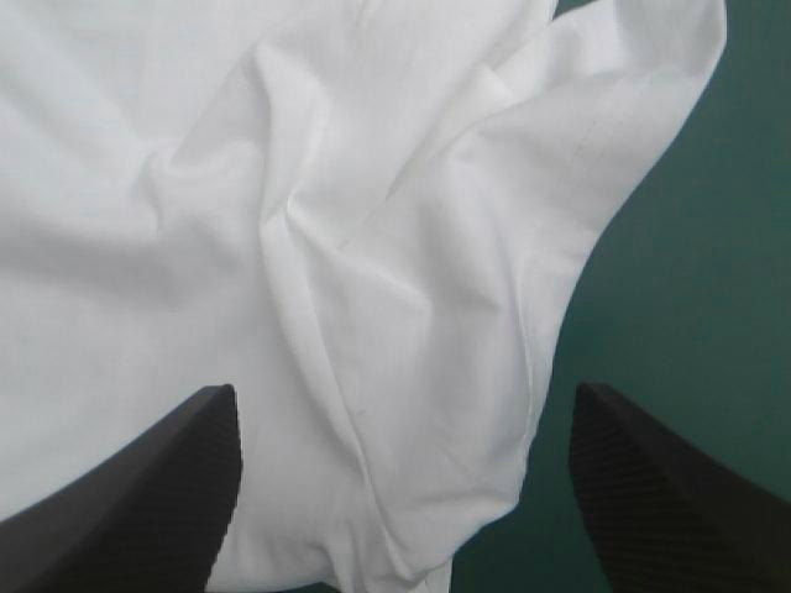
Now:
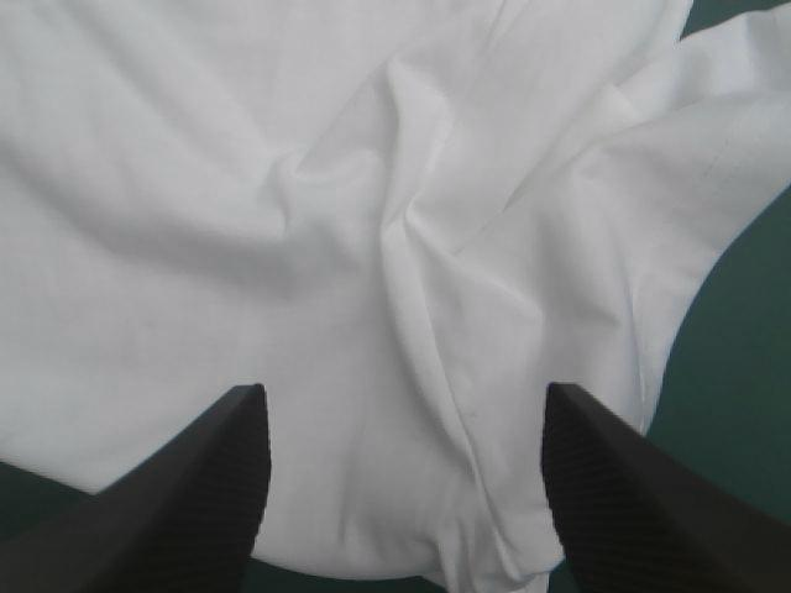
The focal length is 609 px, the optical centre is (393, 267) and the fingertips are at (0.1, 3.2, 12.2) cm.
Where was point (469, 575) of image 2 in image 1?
[361, 577]
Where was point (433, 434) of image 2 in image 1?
[324, 435]
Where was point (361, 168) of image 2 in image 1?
[237, 160]
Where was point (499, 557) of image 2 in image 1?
[390, 557]
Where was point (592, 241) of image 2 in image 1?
[471, 227]
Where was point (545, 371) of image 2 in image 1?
[433, 362]
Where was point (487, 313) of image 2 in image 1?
[374, 306]
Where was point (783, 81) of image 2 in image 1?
[651, 59]
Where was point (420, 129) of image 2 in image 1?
[296, 116]
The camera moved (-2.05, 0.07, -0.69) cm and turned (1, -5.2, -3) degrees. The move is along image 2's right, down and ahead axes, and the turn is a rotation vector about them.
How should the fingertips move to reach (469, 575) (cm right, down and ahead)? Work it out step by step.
Same point in image 1: (361, 577)
Lens distortion: small
With the camera's turn undone = (361, 577) rotated by (-1, 5.2, 3) degrees = (400, 589)
Parallax in x = 400 − 469 = -69 px
Pixels from centre = 400 − 393 = 7 px
Depth = (focal length × move right − pixels from centre × move ahead) ÷ parallax = (609 × (-2.05) − 7 × (-0.69)) ÷ (-69) = (-1248.45 − (-4.83)) ÷ (-69) = -1243.62 ÷ (-69) = 18.0 cm
Right of the camera ≈ 2.2 cm
Down from the camera ≈ 9.0 cm
Offset = (right, down, depth) − fingertips = (2.2, 9.0, 18.0) − (0.1, 3.2, 12.2) = (2.1, 5.8, 5.8) cm
Between the fingers? no
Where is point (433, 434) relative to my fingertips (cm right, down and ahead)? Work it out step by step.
Same point in image 1: (324, 435)
Lens distortion: small
With the camera's turn undone = (324, 435) rotated by (-1, 5.2, 3) degrees = (370, 443)
Parallax in x = 370 − 433 = -63 px
Pixels from centre = 370 − 393 = -23 px
Depth = (focal length × move right − pixels from centre × move ahead) ÷ parallax = (609 × (-2.05) − (-23) × (-0.69)) ÷ (-63) = (-1248.45 − 15.87) ÷ (-63) = -1264.32 ÷ (-63) = 20.1 cm
Right of the camera = (x − centre x) × depth ÷ focal length = (433 − 393) × 20.1 ÷ 609 = 1.3 cm
Down from the camera = (y − centre y) × depth ÷ focal length = (434 − 267) × 20.1 ÷ 609 = 5.5 cm
Offset = (right, down, depth) − fingertips = (1.3, 5.5, 20.1) − (0.1, 3.2, 12.2) = (1.2, 2.3, 7.9) cm
Between the fingers? no
